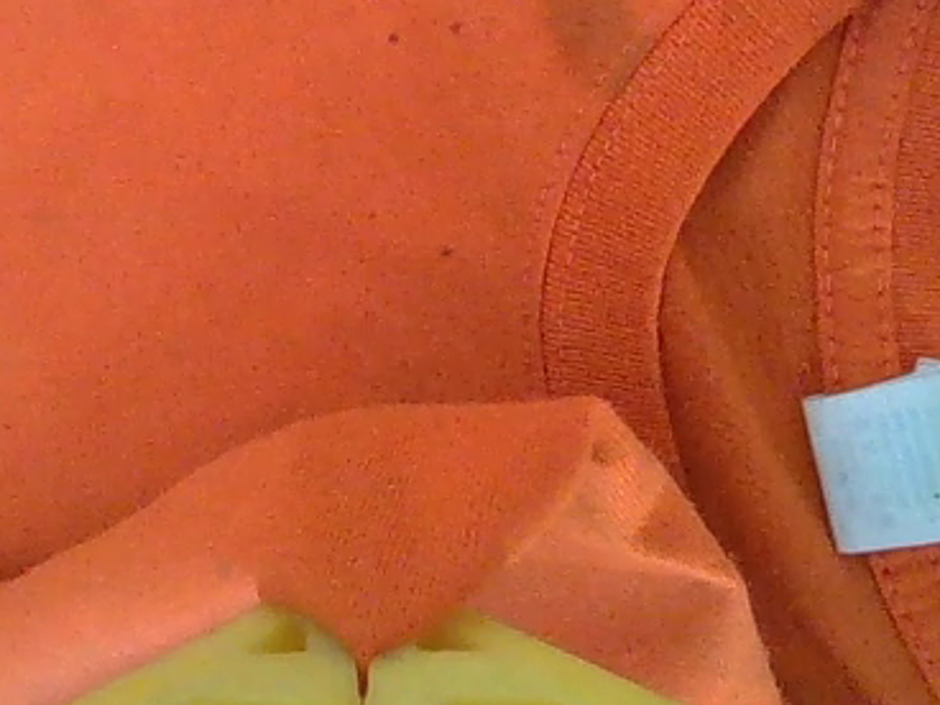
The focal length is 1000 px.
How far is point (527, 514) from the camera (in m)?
0.097
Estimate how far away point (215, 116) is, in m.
0.198
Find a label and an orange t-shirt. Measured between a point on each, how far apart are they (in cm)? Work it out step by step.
Label: at (882, 438), depth ≈ 15.6 cm
Orange t-shirt: at (88, 77), depth ≈ 20.7 cm
Difference across the image ≈ 15.4 cm
Depth difference = 20.7 - 15.6 = 5.1 cm
Total distance = √(difference across the image² + depth difference²) = √(15.4² + 5.1²) = 16.2 cm
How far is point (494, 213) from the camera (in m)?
0.181
